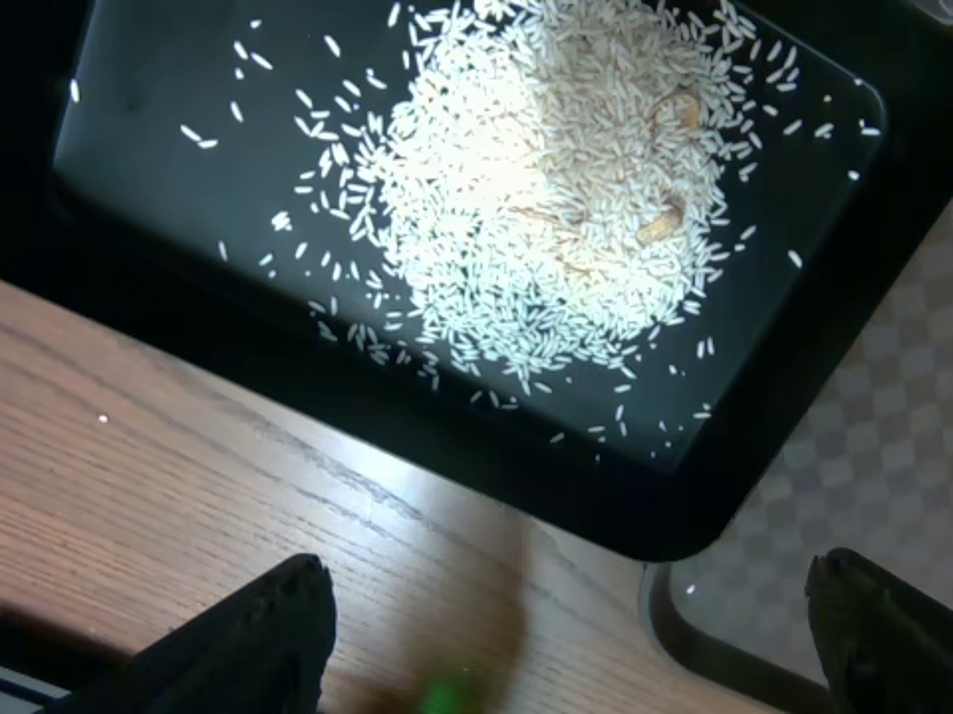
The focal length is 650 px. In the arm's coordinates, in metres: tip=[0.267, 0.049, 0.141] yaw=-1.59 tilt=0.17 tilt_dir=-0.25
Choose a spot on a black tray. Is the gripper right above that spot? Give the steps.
Black tray: at (70, 237)
Spot straight below the gripper: (549, 333)
Offset right in the image ≈ -0.166 m
Offset up in the image ≈ 0.034 m
Image right, in the arm's axes = (cos(yaw), sin(yaw)) = (cos(-1.59), sin(-1.59)) = (-0.019, -1.000)
Image up, in the arm's axes = (-sin(yaw), cos(yaw)) = (1.000, -0.019)
Move = offset right · image right + offset up · image up = -0.166 · (-0.019, -1.000) + 0.034 · (1.000, -0.019) = (0.037, 0.165) m
Goal = tip + move = (0.267, 0.049) + (0.037, 0.165) = (0.304, 0.214) m
Distance to move = √(0.037² + 0.165²) = 0.169 m
Lined up (within 0.02 m)? 0.169 ≥ 0.02, so no
